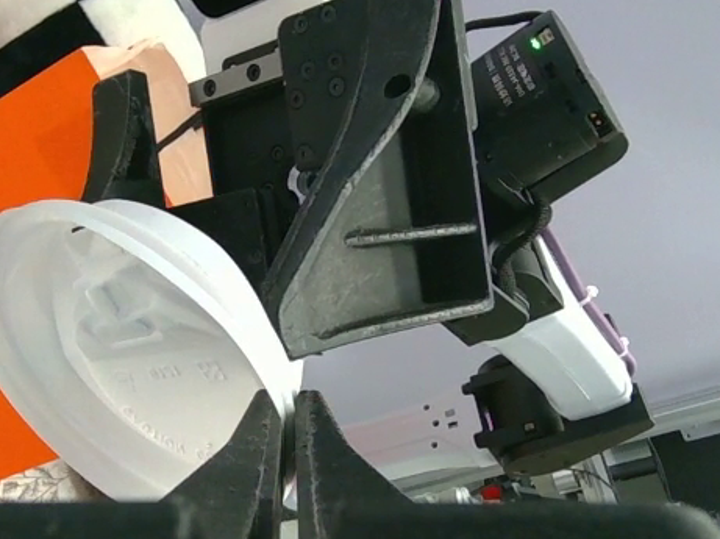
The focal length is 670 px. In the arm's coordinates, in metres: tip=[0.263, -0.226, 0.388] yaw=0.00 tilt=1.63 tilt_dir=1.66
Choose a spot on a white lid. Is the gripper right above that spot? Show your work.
White lid: pixel (127, 341)
Going straight down, the gripper lands: left of the image
Gap right in the image ≈ -0.017 m (measured parallel to the ground, though from here the point appears right of the landing spot)
Gap up in the image ≈ 0.020 m
Image right, in the arm's axes = (cos(yaw), sin(yaw)) = (cos(0.00), sin(0.00)) = (1.000, 0.000)
Image up, in the arm's axes = (-sin(yaw), cos(yaw)) = (0.000, 1.000)
Move = gap right × image right + gap up × image up = -0.017 × (1.000, 0.000) + 0.020 × (0.000, 1.000) = (-0.017, 0.020) m
Target = tip + move = (0.263, -0.226) + (-0.017, 0.020) = (0.246, -0.206) m
Distance to move = √((-0.017)² + 0.020²) = 0.026 m
Lined up (within 0.02 m)? 0.026 ≥ 0.02, so no
